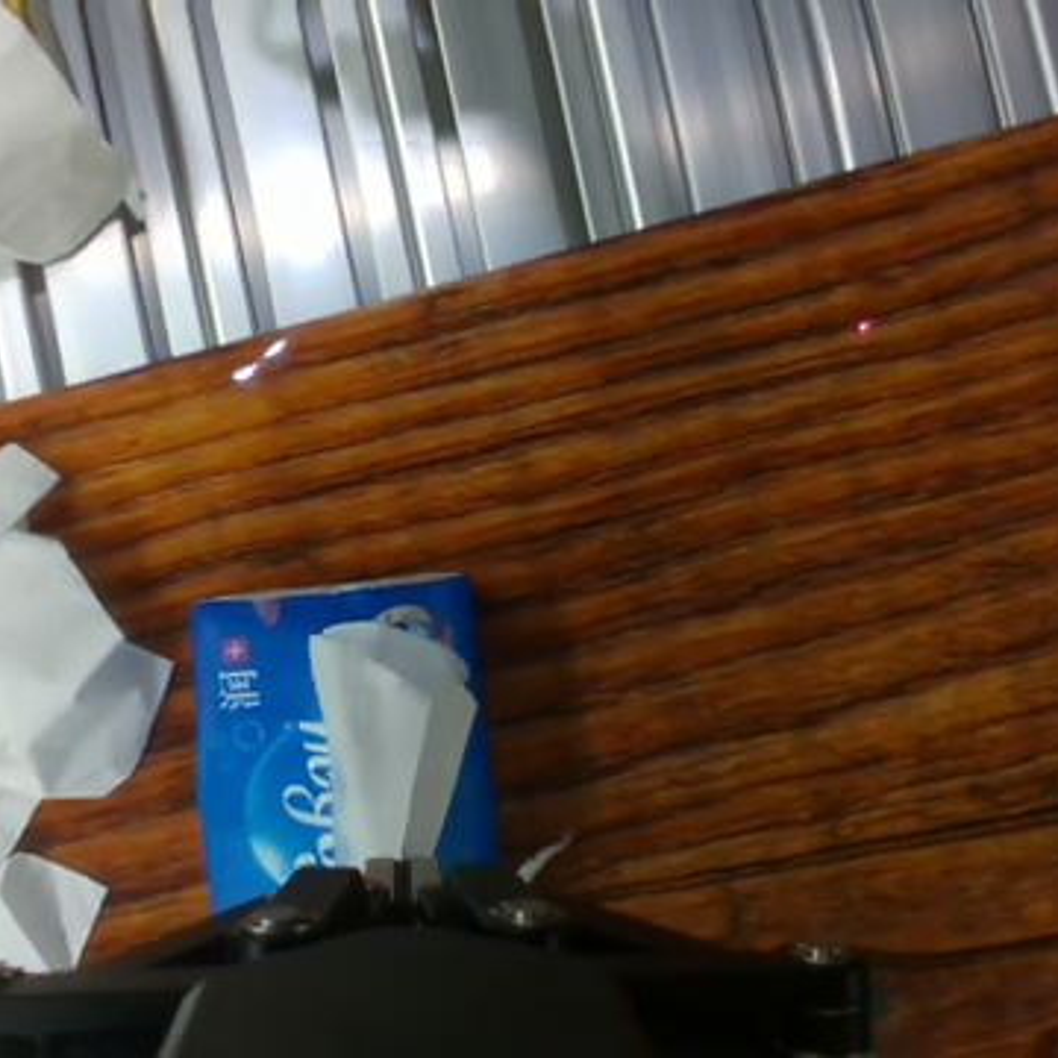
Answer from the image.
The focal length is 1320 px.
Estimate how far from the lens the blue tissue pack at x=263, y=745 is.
42.3 centimetres

